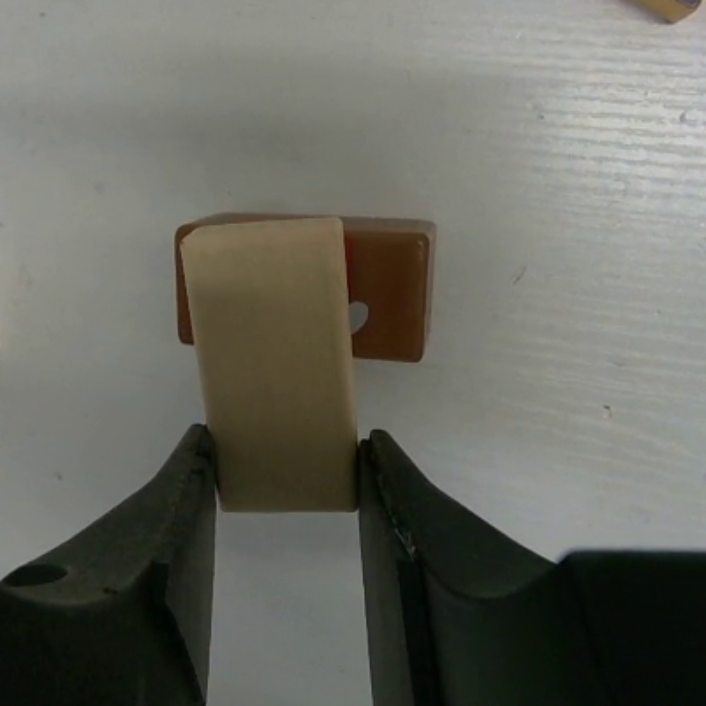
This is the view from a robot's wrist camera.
<question>Is pulling the darker brown block at (x=389, y=250) to the left in the photo a way to move it away from the light tan oblong wooden block at (x=268, y=298)?</question>
<answer>no</answer>
<question>Which direction, right or left from the camera's perspective, does the darker brown block at (x=389, y=250) travel if someone pushes it directly toward the light tan oblong wooden block at (x=268, y=298)?</question>
<answer>left</answer>
